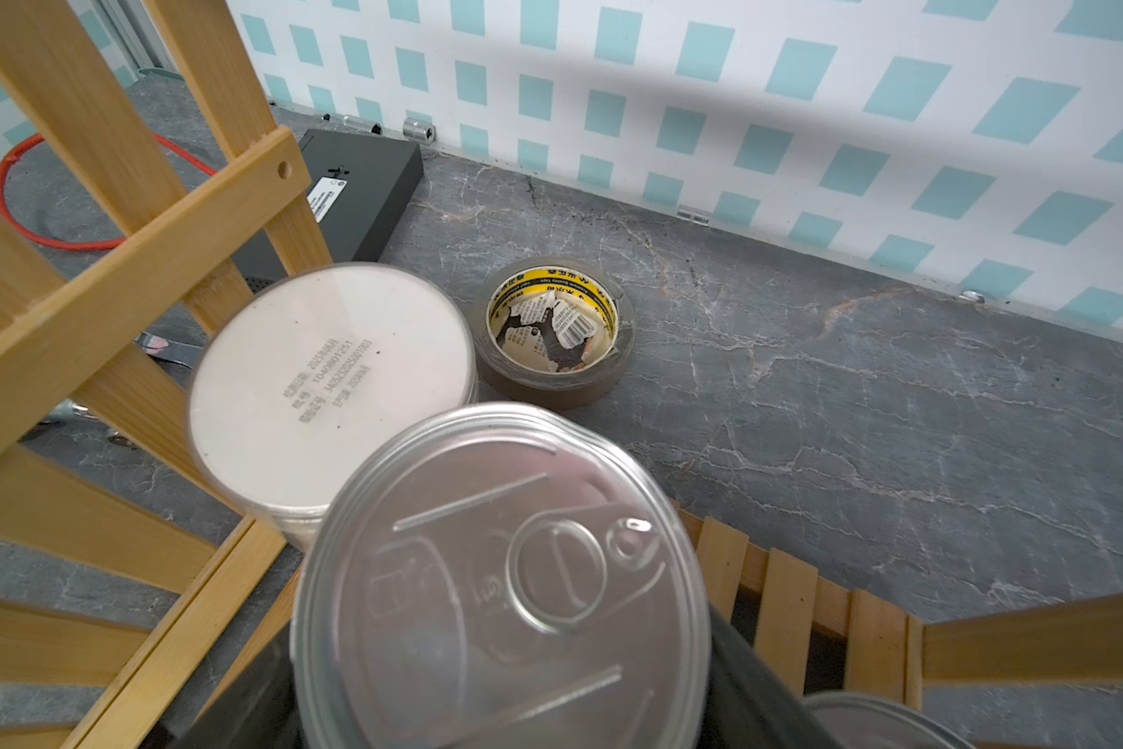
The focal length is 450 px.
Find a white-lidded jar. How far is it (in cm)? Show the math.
Location: (328, 388)
Edges: (214, 485), (433, 284)
Size in the image = √((433 − 214)² + (485 − 284)²) = 297 px
True size ≈ 8.6 cm
Distance from the camera = focal length × true size ÷ size in the image = 450 × 8.6 ÷ 297 = 13.0 cm
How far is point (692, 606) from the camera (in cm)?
7.9
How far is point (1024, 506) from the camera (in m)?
0.233
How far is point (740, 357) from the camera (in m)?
0.285
